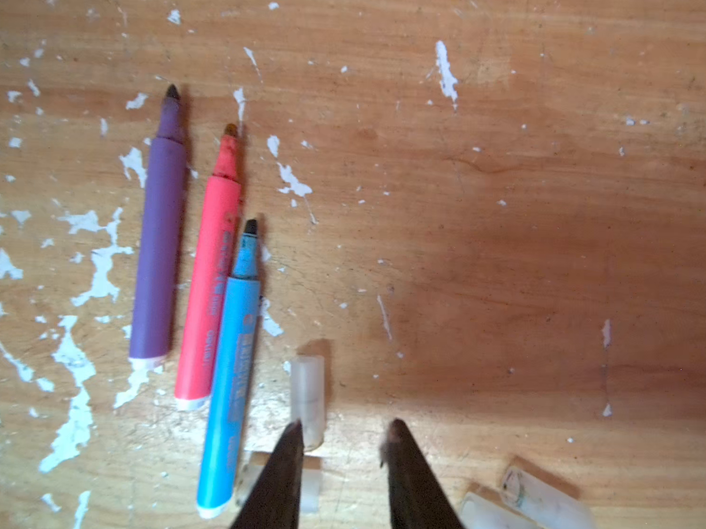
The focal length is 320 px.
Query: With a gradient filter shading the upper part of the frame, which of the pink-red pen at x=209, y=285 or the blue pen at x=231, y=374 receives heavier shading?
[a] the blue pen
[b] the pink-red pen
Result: [b] the pink-red pen
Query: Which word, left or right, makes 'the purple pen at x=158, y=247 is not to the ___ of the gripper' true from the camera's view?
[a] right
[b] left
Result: [a] right
